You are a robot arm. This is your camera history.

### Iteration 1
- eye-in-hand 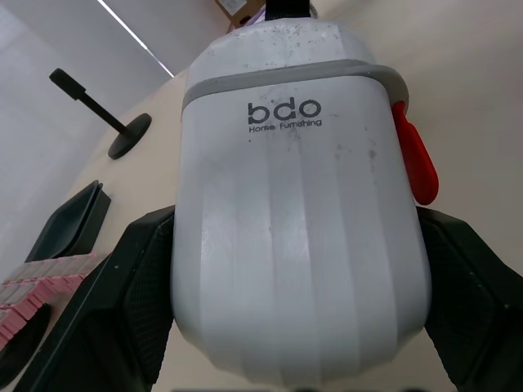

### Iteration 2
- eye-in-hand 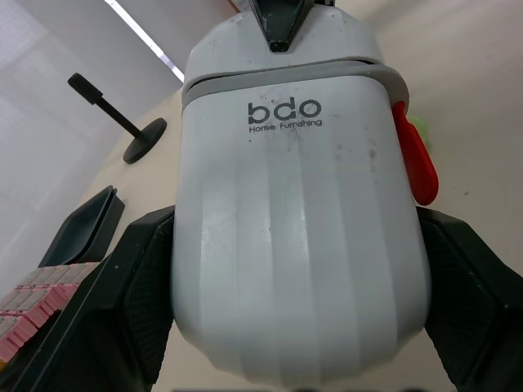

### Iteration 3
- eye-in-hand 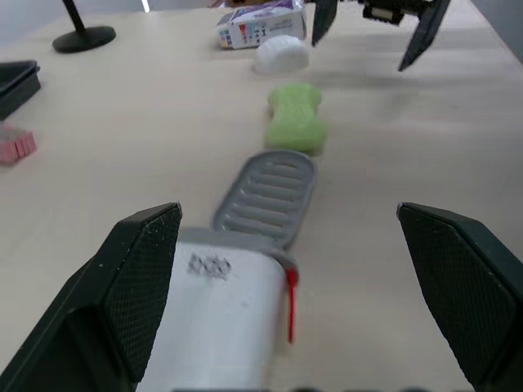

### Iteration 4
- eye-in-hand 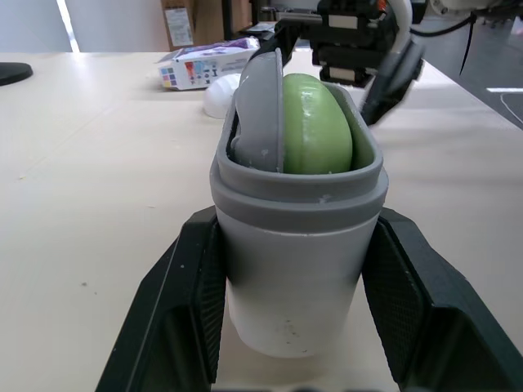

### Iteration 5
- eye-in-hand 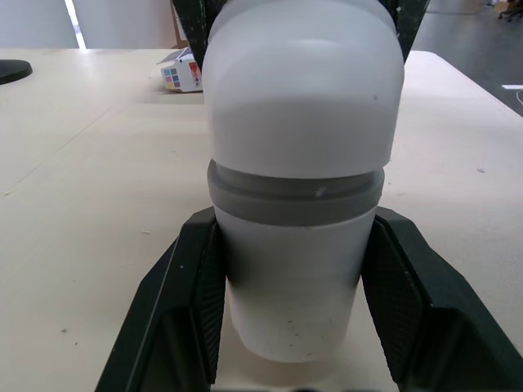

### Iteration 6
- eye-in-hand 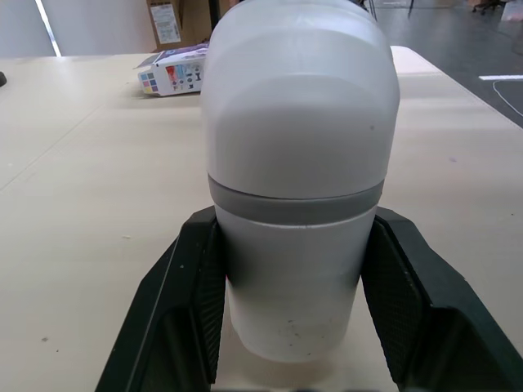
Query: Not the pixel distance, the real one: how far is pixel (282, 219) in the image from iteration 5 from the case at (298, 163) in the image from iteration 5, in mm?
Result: 13
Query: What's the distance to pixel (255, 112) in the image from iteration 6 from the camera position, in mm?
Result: 61
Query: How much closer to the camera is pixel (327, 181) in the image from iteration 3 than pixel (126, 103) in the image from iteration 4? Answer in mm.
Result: 106
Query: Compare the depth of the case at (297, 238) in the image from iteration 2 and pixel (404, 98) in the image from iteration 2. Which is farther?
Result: pixel (404, 98) in the image from iteration 2
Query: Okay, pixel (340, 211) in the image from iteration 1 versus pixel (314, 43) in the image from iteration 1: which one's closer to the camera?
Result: pixel (340, 211) in the image from iteration 1
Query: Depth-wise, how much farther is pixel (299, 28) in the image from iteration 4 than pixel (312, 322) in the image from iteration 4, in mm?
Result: 152
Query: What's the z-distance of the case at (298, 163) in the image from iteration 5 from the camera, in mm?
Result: 61
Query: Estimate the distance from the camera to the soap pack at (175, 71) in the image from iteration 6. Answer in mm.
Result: 341
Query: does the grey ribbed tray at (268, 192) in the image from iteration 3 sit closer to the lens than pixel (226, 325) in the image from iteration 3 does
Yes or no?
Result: No
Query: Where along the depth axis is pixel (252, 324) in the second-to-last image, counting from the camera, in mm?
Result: 89
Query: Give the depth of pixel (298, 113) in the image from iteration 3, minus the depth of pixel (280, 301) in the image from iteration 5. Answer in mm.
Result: 200
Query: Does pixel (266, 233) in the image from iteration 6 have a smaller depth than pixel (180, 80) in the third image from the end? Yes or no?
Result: Yes
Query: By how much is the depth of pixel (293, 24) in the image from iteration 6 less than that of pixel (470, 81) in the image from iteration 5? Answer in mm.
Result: 325
